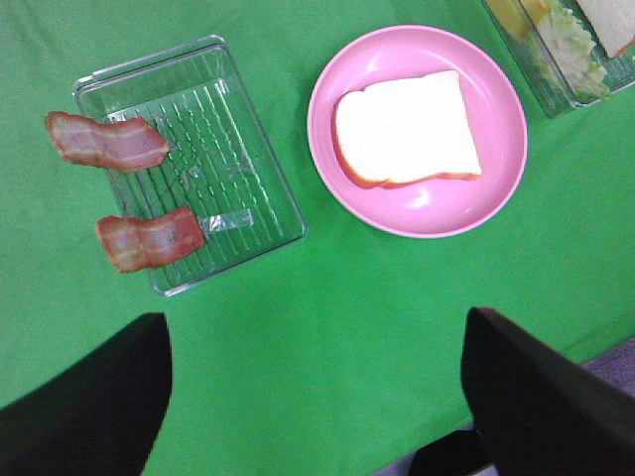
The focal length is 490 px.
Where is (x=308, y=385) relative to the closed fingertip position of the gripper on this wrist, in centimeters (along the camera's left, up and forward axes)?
(0.7, -11.7, 31.0)

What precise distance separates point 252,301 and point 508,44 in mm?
372

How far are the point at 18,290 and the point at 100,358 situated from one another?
38.5cm

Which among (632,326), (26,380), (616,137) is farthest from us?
(616,137)

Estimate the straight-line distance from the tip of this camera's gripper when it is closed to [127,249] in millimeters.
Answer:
276

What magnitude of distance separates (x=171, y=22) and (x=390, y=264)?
31.2 centimetres

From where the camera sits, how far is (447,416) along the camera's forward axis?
44.2 centimetres

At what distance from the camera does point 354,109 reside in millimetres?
456

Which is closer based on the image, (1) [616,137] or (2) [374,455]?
(2) [374,455]

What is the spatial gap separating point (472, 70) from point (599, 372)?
32.0 cm

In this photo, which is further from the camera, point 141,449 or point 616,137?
point 616,137

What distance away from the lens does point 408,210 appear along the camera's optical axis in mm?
462

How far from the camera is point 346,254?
0.456 m

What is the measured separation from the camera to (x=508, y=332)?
103 millimetres

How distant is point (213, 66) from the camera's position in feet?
1.478

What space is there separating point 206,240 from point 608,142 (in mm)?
420

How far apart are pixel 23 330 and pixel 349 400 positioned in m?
0.281

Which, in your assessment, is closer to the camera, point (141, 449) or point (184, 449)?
point (141, 449)

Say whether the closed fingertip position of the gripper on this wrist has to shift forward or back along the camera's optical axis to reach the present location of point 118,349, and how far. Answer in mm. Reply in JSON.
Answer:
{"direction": "back", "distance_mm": 25}

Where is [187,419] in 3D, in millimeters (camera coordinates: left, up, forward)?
(108, -171, 413)

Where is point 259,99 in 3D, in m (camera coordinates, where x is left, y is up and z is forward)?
(0.054, 0.112, 0.472)

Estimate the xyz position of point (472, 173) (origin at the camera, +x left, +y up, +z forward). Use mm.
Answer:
(-148, 41, 462)

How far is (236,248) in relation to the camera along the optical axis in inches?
17.46

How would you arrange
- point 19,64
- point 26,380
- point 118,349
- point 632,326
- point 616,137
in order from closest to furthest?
1. point 118,349
2. point 26,380
3. point 19,64
4. point 632,326
5. point 616,137

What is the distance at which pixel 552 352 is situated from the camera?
95 mm

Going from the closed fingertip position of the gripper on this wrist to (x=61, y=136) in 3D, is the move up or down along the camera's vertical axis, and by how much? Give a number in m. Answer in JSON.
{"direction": "up", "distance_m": 0.089}

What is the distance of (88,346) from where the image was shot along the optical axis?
41.4 centimetres
